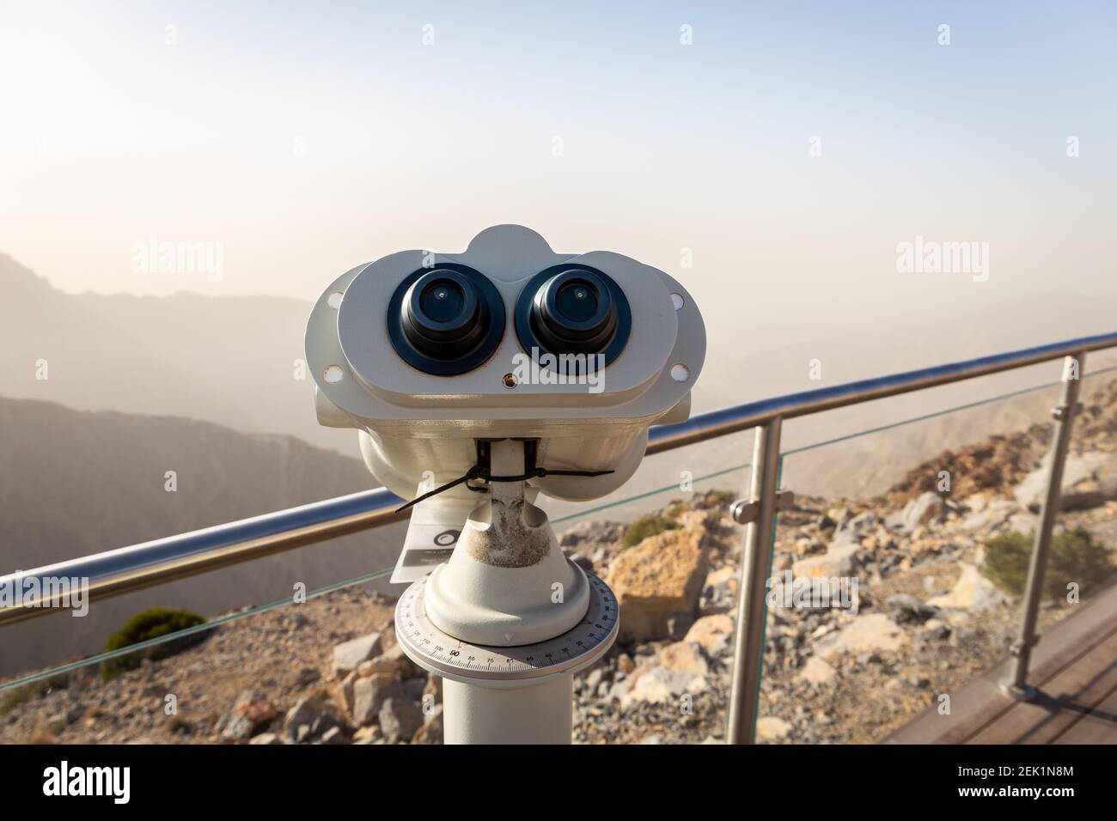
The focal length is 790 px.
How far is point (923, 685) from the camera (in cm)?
190.2
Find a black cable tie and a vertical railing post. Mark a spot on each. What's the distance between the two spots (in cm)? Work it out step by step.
Black cable tie: at (494, 478), depth ≈ 81.7 cm
Vertical railing post: at (1045, 530), depth ≈ 209.9 cm
Difference in the image plane ≈ 137.4 cm
Depth difference = 209.9 − 81.7 = 128.2 cm
Distance = √(difference in the image plane² + depth difference²) = √(137.4² + 128.2²) = 187.9 cm
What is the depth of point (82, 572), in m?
0.91
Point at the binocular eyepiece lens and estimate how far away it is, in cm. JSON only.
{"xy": [446, 319], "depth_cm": 68.1}
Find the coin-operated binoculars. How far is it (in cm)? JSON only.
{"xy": [503, 440], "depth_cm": 81.5}
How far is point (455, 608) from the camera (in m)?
0.81
